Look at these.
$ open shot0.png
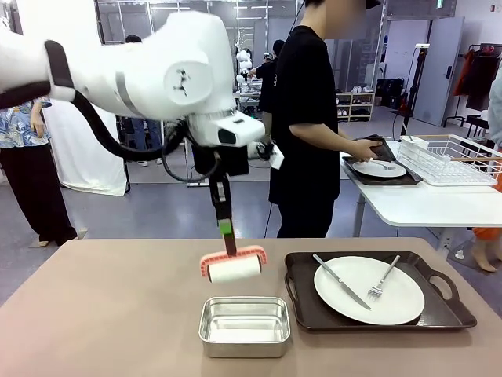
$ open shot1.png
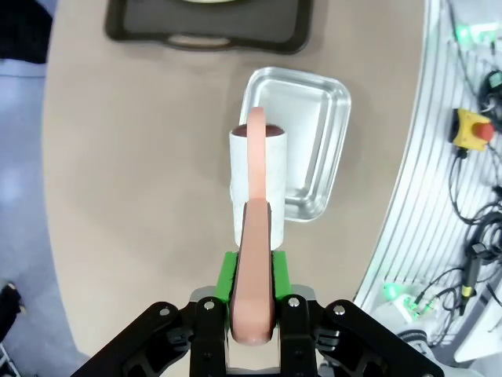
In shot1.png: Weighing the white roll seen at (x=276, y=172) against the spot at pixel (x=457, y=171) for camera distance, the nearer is the white roll seen at (x=276, y=172).
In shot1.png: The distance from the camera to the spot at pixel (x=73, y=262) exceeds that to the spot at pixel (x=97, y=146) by 0.07 m.
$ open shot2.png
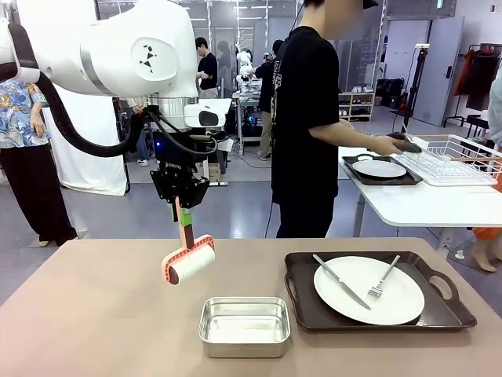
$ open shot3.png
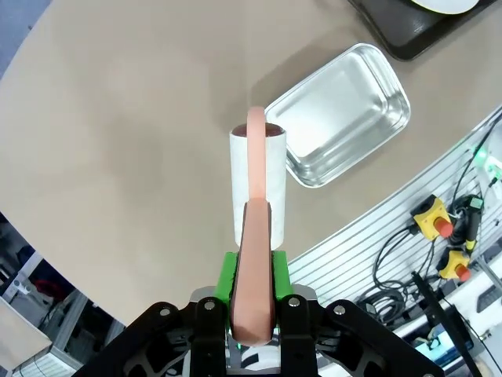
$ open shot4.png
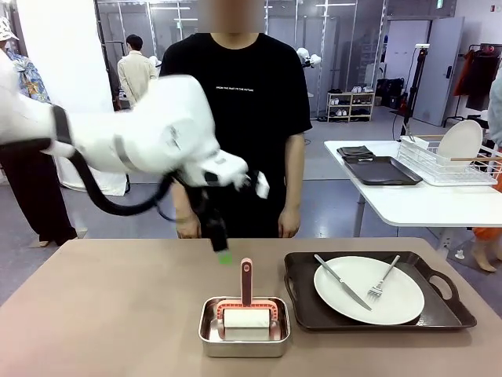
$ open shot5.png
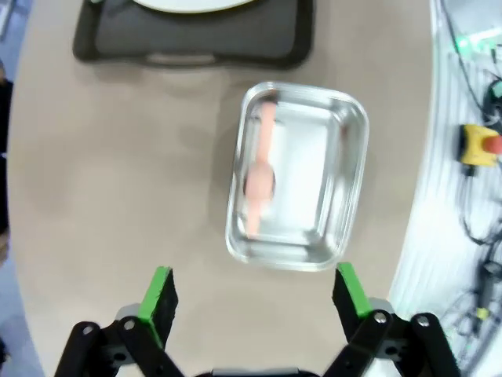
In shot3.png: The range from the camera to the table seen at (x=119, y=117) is 0.38 m.
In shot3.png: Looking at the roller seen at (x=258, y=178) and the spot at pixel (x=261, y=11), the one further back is the spot at pixel (x=261, y=11).
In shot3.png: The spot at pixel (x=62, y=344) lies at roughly 1.05 m from the camera.
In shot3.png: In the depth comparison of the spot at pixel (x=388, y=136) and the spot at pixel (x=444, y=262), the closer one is the spot at pixel (x=388, y=136).
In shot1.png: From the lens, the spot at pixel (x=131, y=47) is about 0.36 m away.
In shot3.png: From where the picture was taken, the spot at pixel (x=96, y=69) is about 0.34 m away.
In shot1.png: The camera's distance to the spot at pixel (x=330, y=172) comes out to 0.37 m.
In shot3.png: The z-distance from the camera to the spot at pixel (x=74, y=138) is 0.39 m.
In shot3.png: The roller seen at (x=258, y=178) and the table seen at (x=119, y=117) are 0.29 m apart.
